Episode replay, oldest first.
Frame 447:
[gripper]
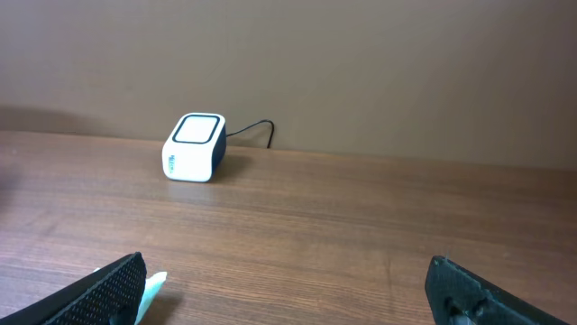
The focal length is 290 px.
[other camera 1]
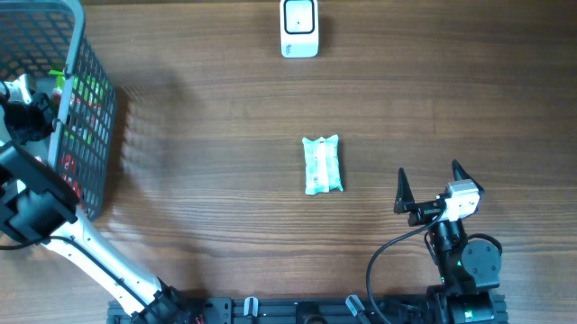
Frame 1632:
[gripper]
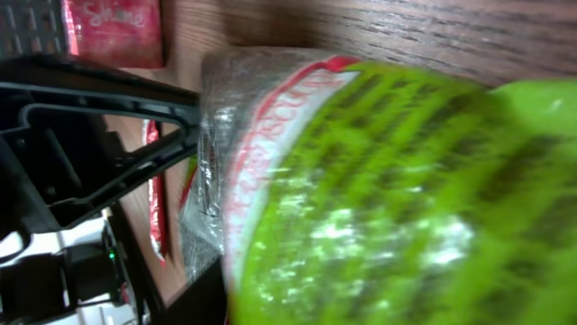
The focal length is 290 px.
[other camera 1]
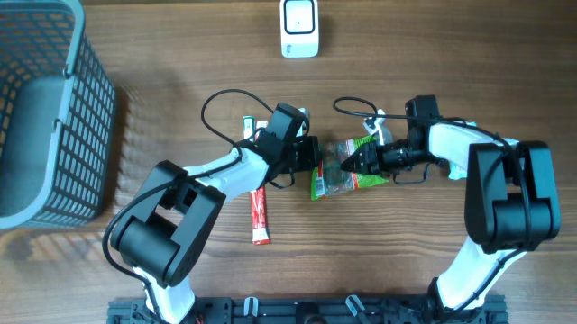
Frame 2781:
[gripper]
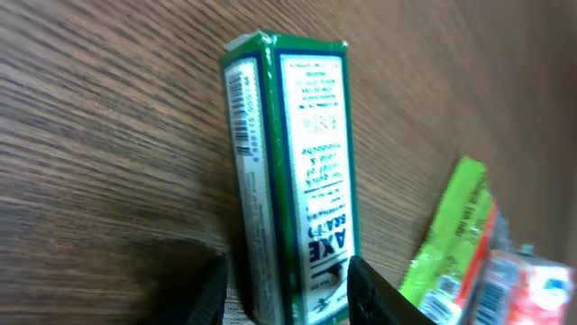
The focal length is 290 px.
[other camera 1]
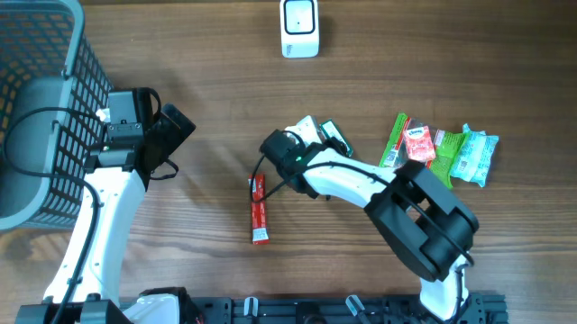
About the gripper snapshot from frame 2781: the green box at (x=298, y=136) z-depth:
83 millimetres
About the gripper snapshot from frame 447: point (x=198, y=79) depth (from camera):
599 millimetres
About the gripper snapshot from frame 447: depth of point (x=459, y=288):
77 millimetres
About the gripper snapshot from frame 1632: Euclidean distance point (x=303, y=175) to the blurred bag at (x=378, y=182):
16 millimetres
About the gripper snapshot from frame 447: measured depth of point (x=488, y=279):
318 millimetres
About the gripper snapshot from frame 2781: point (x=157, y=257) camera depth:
85 millimetres
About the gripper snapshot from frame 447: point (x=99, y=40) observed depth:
595 millimetres
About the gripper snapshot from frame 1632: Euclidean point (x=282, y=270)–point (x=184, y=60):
152 millimetres
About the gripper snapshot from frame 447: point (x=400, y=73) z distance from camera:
533 millimetres
